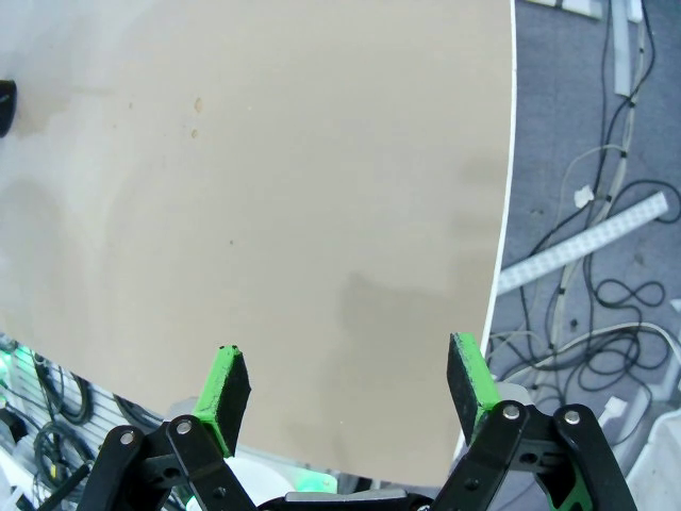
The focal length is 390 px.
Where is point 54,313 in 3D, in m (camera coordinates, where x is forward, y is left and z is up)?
(0.364, 0.337, -0.059)

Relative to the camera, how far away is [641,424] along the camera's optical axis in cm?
101.4

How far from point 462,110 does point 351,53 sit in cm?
8.1

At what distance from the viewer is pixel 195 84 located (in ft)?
0.862

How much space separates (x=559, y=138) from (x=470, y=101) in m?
0.917

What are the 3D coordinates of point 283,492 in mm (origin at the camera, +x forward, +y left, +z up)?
(458, 78, -312)

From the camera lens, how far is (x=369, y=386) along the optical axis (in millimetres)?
274

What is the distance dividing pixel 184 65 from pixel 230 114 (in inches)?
2.57

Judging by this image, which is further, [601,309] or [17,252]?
[601,309]

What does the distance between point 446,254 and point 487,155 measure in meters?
0.068

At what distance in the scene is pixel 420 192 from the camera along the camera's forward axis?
0.237m

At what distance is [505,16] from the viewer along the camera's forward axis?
19.8 centimetres

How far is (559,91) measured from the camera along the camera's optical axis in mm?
883

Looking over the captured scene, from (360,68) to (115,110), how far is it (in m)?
0.223

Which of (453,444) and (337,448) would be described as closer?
(453,444)

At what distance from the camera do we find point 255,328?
28.9 centimetres

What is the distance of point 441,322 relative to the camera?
0.823 feet

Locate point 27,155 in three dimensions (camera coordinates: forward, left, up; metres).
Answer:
(0.335, 0.372, 0.127)

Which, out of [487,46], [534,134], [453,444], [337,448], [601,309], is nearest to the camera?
[487,46]

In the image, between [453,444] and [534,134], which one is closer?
[453,444]

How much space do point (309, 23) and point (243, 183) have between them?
0.124 m

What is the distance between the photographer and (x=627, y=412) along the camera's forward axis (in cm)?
102.6

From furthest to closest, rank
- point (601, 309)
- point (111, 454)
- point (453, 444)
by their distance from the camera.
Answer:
point (601, 309) > point (453, 444) > point (111, 454)
